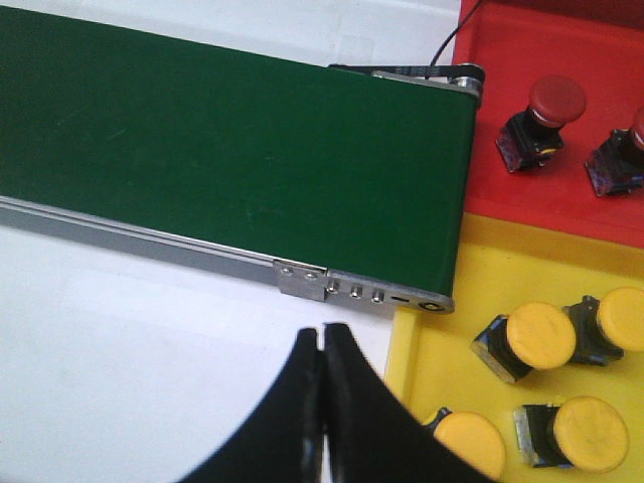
1. If the gripper must move toward the yellow button seen at <591, 433>, should it shift right or left in this view? Format: JSON
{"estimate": "right"}
2. If detections are sorted by top-left-origin y in ascending order, which comes first, the yellow button seen at <591, 433> or the red button seen at <557, 100>? Format: JSON
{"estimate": "the red button"}
3. Which vertical edge of the frame is not the closest one to the red button seen at <557, 100>, right or left? Format: JSON
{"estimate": "left"}
